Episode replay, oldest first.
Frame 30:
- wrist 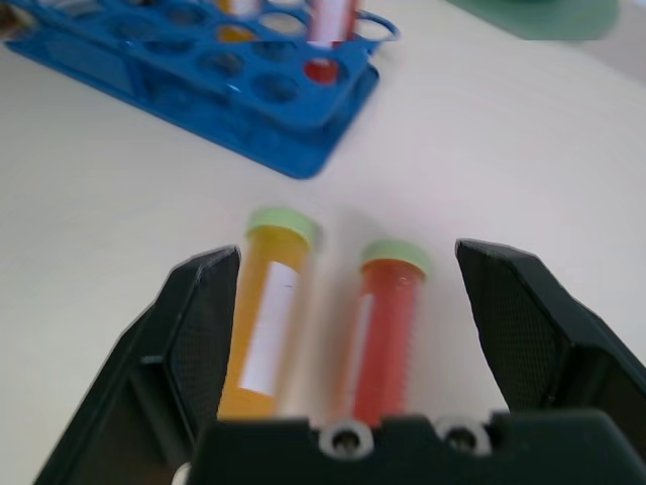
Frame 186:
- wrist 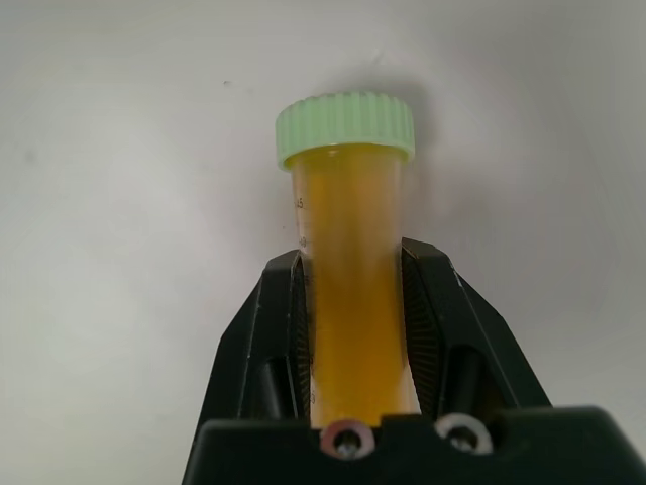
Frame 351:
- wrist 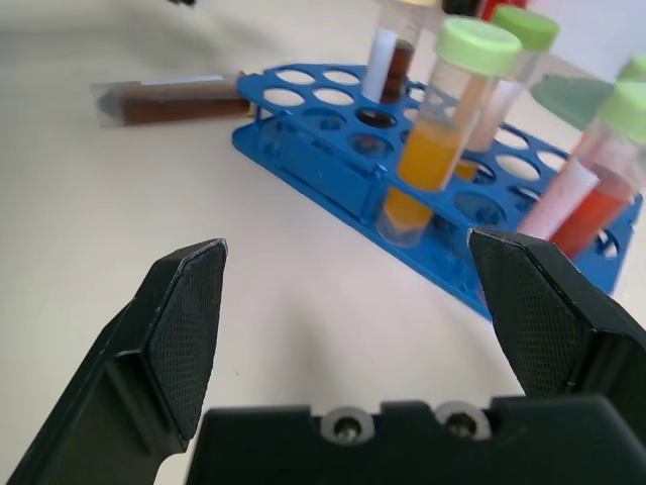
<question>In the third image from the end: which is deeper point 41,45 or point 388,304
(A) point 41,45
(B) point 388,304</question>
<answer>A</answer>
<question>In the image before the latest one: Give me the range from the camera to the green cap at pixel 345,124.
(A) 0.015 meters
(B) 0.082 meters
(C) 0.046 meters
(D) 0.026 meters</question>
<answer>B</answer>
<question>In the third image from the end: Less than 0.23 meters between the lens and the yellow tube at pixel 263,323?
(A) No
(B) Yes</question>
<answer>B</answer>
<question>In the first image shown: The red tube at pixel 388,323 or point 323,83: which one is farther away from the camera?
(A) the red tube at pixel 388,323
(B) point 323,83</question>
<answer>B</answer>
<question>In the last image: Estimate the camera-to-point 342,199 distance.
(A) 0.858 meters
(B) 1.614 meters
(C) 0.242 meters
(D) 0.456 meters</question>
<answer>C</answer>
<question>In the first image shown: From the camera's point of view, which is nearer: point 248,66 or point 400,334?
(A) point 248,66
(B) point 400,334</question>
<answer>B</answer>
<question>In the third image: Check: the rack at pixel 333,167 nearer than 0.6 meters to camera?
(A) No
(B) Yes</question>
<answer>B</answer>
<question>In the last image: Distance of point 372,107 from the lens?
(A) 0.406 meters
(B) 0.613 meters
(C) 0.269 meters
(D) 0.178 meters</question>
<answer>C</answer>
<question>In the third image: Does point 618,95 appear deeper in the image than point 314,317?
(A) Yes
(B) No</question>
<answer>B</answer>
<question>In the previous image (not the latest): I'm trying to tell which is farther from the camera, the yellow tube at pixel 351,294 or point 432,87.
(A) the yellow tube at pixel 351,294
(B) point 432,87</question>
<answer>B</answer>
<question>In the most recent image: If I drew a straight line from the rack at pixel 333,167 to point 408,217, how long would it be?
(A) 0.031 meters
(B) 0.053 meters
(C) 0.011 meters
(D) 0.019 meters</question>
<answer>B</answer>
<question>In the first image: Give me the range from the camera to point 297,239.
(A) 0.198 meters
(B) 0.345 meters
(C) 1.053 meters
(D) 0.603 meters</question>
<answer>A</answer>
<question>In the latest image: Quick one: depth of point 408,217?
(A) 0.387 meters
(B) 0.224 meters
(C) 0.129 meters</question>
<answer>B</answer>
